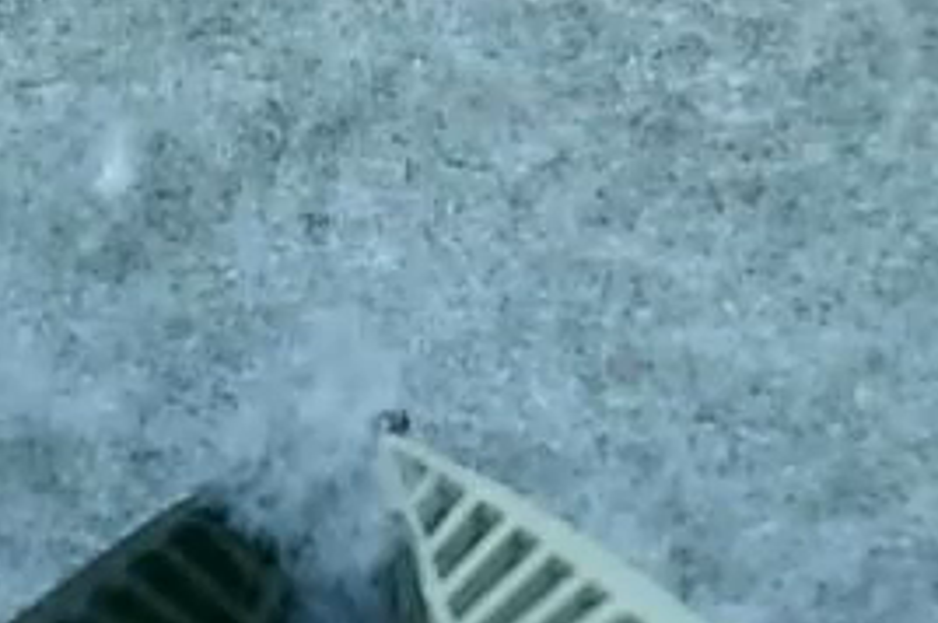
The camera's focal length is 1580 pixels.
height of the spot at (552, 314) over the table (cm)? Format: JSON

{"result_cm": 0.0}

